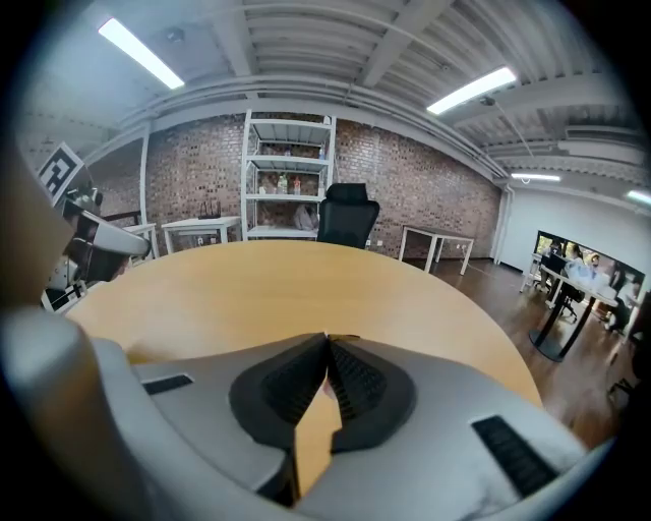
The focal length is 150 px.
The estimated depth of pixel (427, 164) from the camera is 7.6 feet.
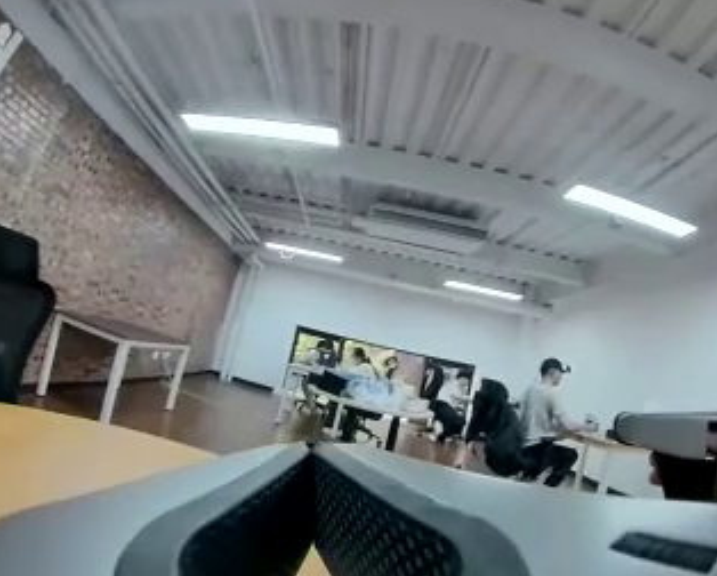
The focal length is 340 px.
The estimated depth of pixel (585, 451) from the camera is 11.0 feet.
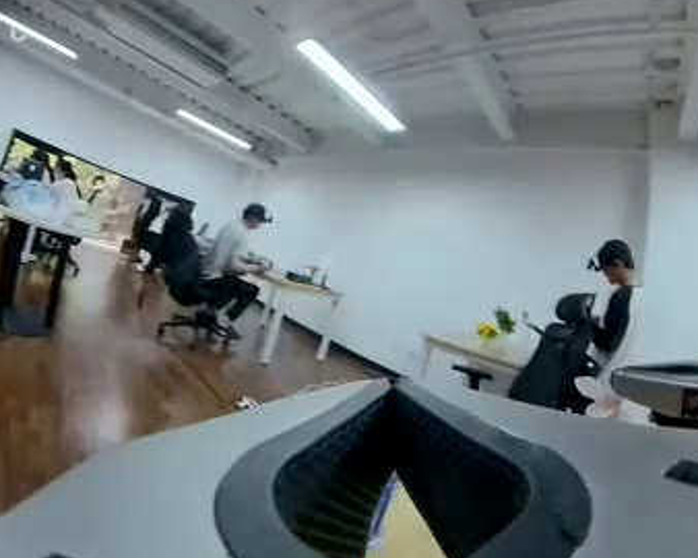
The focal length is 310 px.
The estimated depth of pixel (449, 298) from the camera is 9.6 feet.
